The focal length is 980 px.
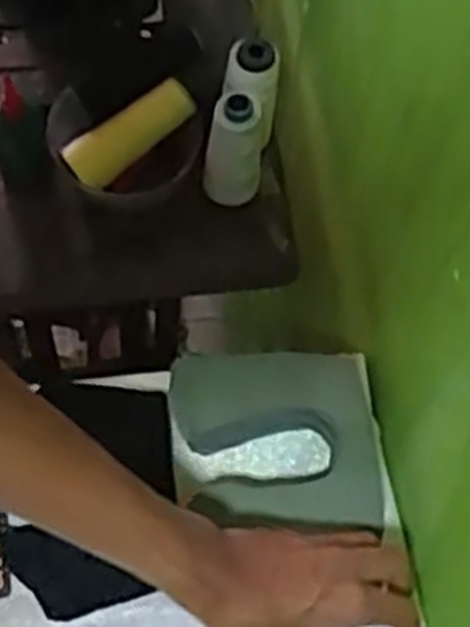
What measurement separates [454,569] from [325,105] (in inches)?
16.08

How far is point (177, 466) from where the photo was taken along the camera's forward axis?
28.24 inches

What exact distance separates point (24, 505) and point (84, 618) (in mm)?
201

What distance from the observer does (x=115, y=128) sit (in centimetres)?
77.2

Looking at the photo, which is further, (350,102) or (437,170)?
(350,102)

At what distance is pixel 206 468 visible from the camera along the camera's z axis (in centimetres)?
71.8

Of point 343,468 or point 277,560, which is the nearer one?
point 277,560

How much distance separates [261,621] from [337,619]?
44 mm

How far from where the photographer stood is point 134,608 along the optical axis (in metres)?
0.680

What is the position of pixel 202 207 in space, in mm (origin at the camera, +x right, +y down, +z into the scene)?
(-27, -87, 801)

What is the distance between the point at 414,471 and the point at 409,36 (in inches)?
11.79

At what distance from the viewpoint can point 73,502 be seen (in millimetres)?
512

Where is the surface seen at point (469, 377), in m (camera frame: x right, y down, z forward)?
(0.134, 0.037, 0.569)

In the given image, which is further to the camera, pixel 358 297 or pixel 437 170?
pixel 358 297

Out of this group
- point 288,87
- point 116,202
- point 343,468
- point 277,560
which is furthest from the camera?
point 288,87

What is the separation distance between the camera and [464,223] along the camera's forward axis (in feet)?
1.817

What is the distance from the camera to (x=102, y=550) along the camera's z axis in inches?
20.98

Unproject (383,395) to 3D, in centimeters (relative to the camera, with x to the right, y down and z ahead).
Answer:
(11.3, 6.2, 75.2)

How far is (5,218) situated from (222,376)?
24.7 cm

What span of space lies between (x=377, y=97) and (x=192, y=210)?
17.2 centimetres

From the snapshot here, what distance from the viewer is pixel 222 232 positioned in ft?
2.624

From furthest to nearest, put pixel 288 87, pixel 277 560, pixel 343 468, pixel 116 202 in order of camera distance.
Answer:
pixel 288 87
pixel 116 202
pixel 343 468
pixel 277 560

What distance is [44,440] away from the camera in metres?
0.493
